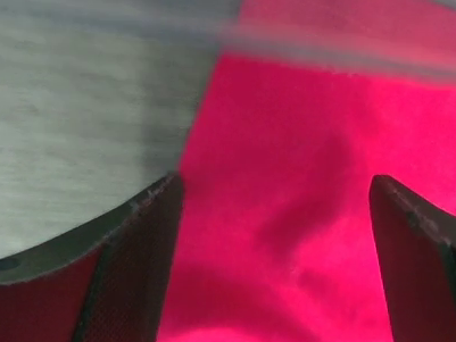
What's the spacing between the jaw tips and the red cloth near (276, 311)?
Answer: approx. 2.3 in
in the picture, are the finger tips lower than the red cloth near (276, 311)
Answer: no
